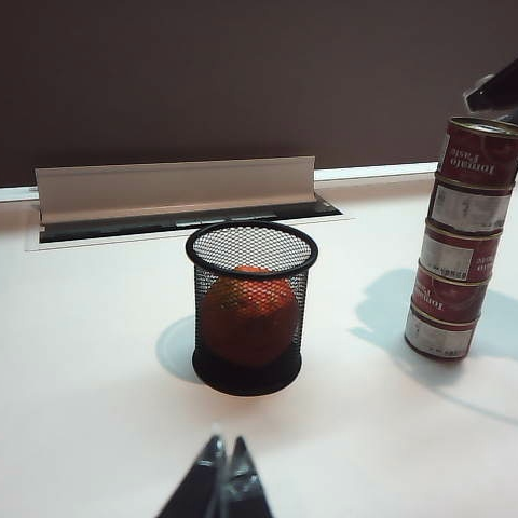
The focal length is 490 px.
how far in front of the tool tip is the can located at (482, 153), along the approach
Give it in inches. The along-axis distance from the fingertips to the can located at (482, 153) works out to 9.7 inches.
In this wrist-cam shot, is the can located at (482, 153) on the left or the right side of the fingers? With respect to the fingers, the can located at (482, 153) is located on the right.
